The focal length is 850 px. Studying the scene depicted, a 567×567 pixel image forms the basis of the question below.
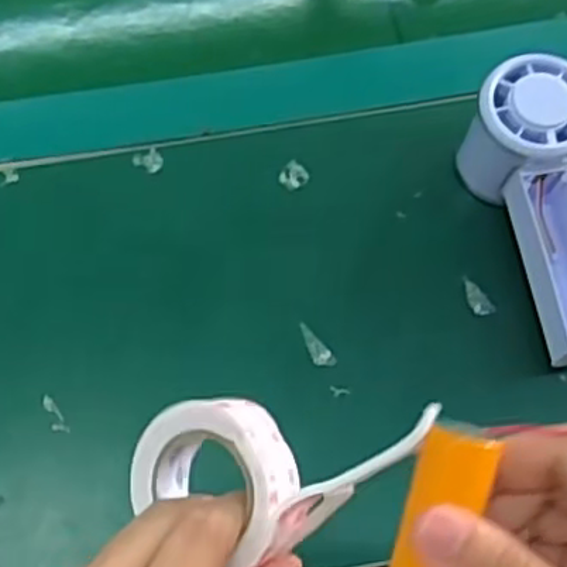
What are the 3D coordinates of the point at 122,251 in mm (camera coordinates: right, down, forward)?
(-89, -17, 465)

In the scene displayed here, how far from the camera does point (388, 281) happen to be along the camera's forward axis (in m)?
0.469

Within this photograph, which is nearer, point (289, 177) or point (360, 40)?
point (289, 177)

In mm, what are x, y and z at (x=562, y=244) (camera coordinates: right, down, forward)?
(142, -18, 456)

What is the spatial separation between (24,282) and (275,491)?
0.243 metres

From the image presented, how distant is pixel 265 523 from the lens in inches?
10.18

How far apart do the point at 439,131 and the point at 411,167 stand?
2.6cm

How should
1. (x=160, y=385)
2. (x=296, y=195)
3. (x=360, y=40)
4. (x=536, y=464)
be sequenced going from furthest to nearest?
(x=360, y=40), (x=296, y=195), (x=160, y=385), (x=536, y=464)

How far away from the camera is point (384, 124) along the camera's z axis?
1.628 feet

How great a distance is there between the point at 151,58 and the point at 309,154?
12.4cm

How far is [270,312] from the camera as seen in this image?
1.492 feet

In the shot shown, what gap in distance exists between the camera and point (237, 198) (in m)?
0.480

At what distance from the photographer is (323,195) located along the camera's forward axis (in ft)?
1.575

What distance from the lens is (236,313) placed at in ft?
1.489

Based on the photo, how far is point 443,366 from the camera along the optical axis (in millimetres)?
447

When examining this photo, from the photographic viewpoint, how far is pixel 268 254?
469mm

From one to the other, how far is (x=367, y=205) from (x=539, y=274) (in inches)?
3.94

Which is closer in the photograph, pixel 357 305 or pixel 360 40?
pixel 357 305

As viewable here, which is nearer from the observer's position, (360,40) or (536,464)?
(536,464)

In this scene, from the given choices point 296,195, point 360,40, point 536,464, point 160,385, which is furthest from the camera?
point 360,40

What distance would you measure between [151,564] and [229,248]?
0.816 ft

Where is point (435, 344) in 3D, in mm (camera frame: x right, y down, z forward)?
(79, 33, 453)

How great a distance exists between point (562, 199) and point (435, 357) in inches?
4.00
